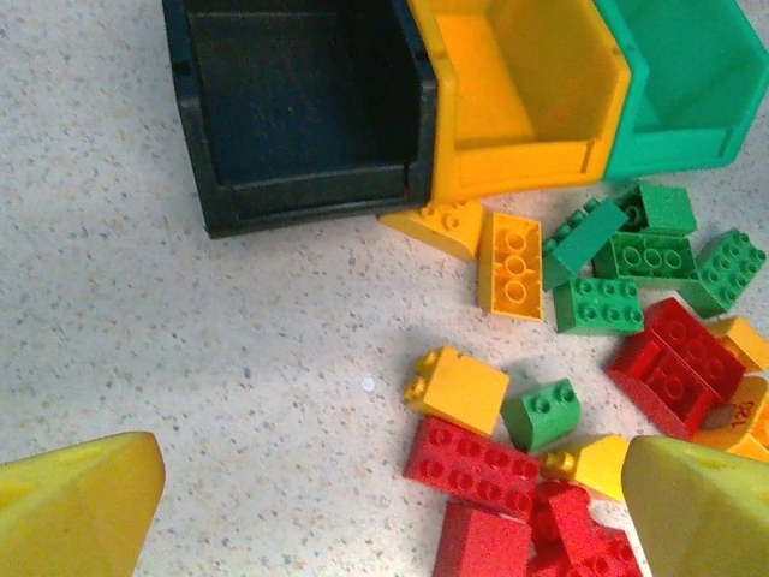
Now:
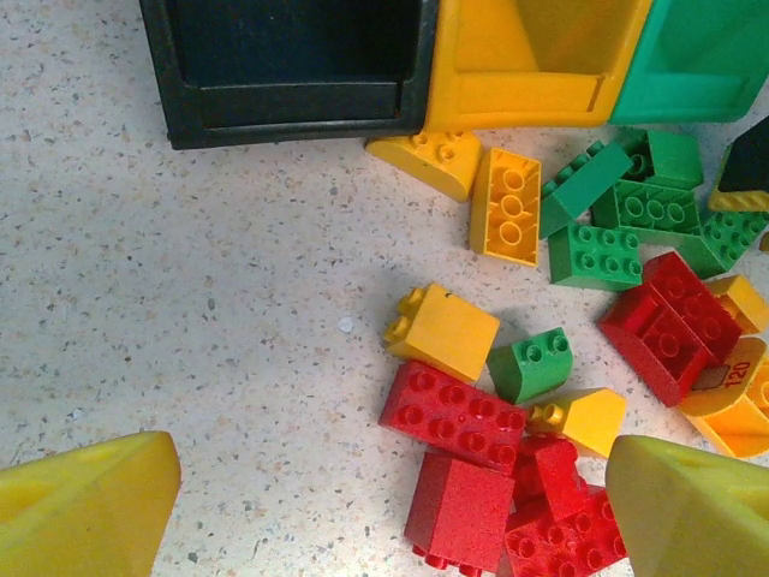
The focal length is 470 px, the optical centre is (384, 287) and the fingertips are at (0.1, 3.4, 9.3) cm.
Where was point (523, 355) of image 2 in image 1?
[533, 407]
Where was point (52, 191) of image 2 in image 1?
[107, 280]
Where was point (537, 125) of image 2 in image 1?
[534, 189]
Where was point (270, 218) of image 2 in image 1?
[296, 290]
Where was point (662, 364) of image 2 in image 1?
[668, 407]
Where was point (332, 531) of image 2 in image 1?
out of view
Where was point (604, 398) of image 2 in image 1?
[613, 444]
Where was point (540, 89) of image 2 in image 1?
[534, 158]
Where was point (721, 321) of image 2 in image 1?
[724, 361]
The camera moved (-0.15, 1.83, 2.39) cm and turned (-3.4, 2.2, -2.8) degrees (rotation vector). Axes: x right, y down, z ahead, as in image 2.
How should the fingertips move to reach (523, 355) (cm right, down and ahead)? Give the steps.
Match in image 1: (533, 407)
Lens distortion: small
With the camera's turn undone = (533, 407) rotated by (3.4, -2.2, 2.8) degrees = (506, 383)
Parallax in y = 383 - 355 = 28 px
Pixels from centre = 383 - 287 = 96 px
Depth = (focal length * move down - pixels from centre * move ahead) / parallax = (470 * 1.83 - 96 * 2.39) / 28 = (860.1 - 229.44) / 28 = 630.66 / 28 = 22.5 cm
Right of the camera = (x - centre x) * depth / focal length = (523 - 384) * 22.5 / 470 = 6.7 cm
Down from the camera = (y - centre y) * depth / focal length = (355 - 287) * 22.5 / 470 = 3.3 cm
Offset = (right, down, depth) - fingertips = (6.7, 3.3, 22.5) - (0.1, 3.4, 9.3) = (6.6, -0.1, 13.2) cm
If I closed now, would that point be between the fingertips? no
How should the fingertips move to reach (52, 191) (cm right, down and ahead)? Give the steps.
Match in image 1: (107, 280)
Lens distortion: small
With the camera's turn undone = (107, 280) rotated by (3.4, -2.2, 2.8) degrees = (82, 237)
Parallax in y = 237 - 191 = 46 px
Pixels from centre = 237 - 287 = -50 px
Depth = (focal length * move down - pixels from centre * move ahead) / parallax = (470 * 1.83 - (-50) * 2.39) / 46 = (860.1 - (-119.5)) / 46 = 979.6 / 46 = 21.3 cm
Right of the camera ≈ -15.3 cm
Down from the camera ≈ -4.4 cm
Offset = (right, down, depth) - fingertips = (-15.3, -4.4, 21.3) - (0.1, 3.4, 9.3) = (-15.4, -7.8, 12.0) cm
If I closed now, would that point be between the fingertips? no
